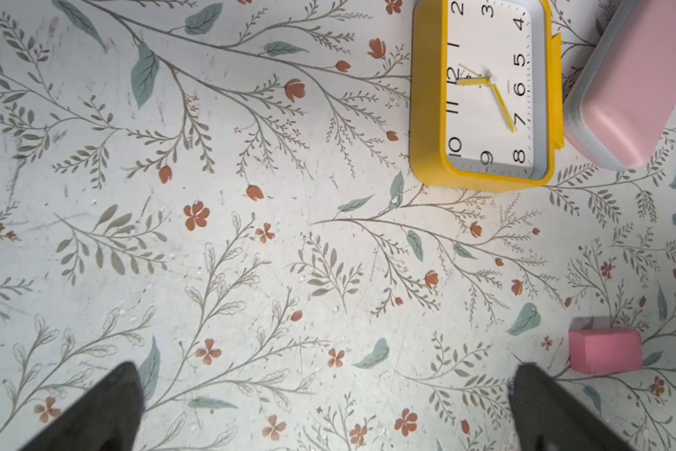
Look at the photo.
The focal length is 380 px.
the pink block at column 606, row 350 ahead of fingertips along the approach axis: 14.2 cm.
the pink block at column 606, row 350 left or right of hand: Right.
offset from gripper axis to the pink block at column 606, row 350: 21.9 cm to the right, 16.4 cm down.
